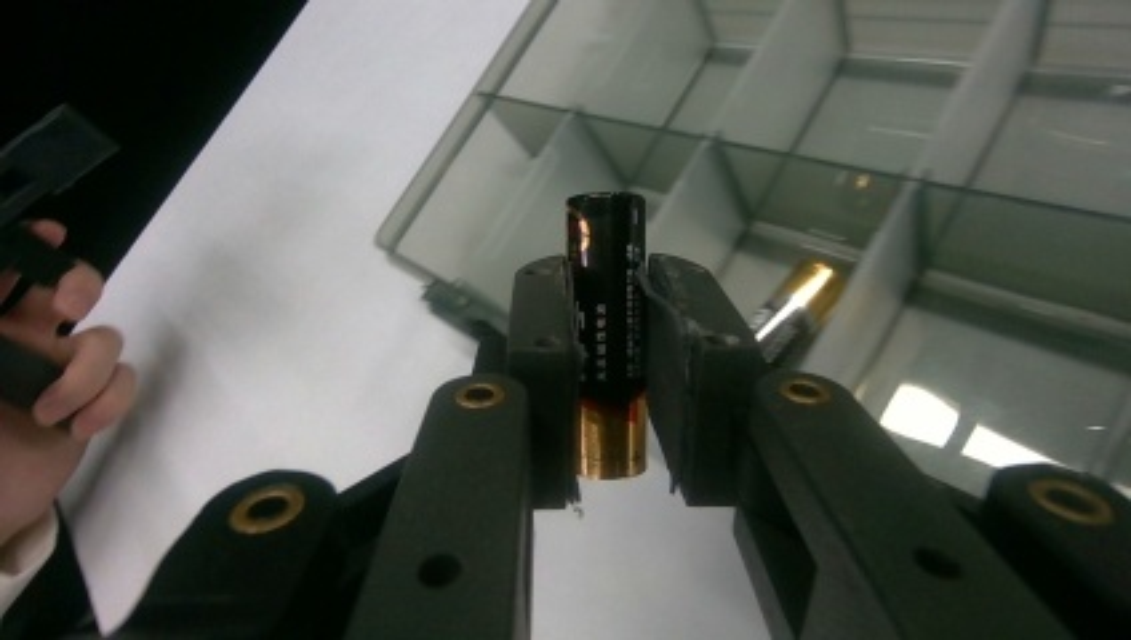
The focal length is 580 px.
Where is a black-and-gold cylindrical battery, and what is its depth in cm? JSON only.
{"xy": [606, 254], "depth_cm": 9.0}
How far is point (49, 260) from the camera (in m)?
0.265
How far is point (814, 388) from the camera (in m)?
0.075
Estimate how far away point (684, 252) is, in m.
0.154
